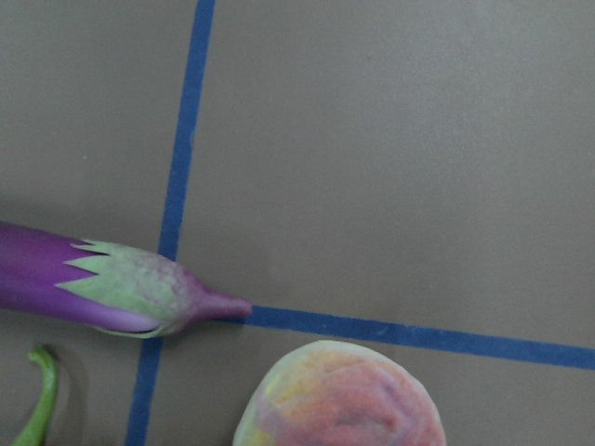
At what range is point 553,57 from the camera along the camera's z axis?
224 mm

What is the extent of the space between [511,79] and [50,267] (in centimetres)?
23.8

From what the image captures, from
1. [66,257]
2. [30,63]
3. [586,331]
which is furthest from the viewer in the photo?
[30,63]

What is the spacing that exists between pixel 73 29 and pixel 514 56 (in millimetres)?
238

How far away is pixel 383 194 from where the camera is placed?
0.218 metres

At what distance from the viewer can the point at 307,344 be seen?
0.211 metres

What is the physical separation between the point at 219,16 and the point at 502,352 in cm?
22.8

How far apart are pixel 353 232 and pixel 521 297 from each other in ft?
0.288

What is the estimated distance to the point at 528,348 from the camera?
210 mm

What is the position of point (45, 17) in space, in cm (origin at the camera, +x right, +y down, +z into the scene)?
(-14.0, -11.3, 23.6)

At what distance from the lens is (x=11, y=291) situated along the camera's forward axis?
7.03 inches

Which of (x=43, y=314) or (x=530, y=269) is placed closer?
(x=43, y=314)

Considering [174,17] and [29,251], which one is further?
[174,17]

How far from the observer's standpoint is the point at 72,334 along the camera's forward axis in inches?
8.59

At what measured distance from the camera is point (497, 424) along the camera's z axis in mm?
206

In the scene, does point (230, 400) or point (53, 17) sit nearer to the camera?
point (230, 400)

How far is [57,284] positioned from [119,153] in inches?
3.08

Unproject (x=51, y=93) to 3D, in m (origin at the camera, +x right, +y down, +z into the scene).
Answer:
(-0.133, -0.069, 0.231)

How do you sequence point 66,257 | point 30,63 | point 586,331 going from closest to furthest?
point 66,257 < point 586,331 < point 30,63

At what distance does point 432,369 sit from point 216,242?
0.124m

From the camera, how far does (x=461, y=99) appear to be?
22.3 cm

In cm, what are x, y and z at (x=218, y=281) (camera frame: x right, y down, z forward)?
(-4.0, 3.0, 21.6)

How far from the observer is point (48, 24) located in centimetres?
23.6
